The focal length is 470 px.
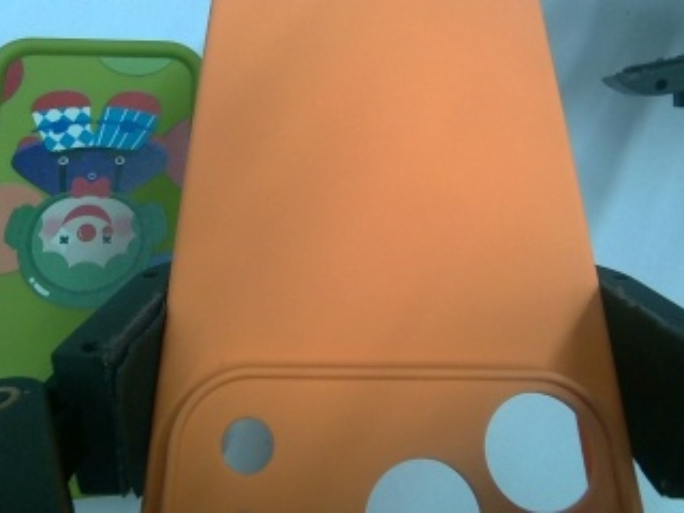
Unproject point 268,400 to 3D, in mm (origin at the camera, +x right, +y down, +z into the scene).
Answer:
(-11, 21, 67)

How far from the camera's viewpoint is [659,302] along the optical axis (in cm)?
7.0

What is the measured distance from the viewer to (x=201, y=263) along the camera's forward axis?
7.4cm

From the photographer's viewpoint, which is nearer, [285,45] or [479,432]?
[479,432]

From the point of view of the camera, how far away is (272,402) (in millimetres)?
67

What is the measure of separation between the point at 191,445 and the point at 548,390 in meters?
0.05

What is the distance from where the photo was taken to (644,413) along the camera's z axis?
66mm

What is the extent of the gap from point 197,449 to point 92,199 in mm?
117

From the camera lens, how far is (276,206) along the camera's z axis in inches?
3.08

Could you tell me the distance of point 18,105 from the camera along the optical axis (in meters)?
0.16

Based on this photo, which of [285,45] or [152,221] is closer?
[285,45]

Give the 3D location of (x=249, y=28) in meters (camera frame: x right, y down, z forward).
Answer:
(-0.018, -0.045, 0.091)

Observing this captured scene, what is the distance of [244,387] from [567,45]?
0.22 meters

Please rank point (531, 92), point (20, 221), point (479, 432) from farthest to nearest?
point (20, 221) → point (531, 92) → point (479, 432)

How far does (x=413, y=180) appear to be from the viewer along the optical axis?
0.08 m

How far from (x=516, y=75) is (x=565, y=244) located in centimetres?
3.5

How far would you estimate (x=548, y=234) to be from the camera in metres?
0.08

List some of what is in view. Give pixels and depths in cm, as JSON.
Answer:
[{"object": "orange phone case", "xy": [375, 214], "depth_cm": 7.8}, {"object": "green phone case", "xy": [54, 214], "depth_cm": 14.8}]
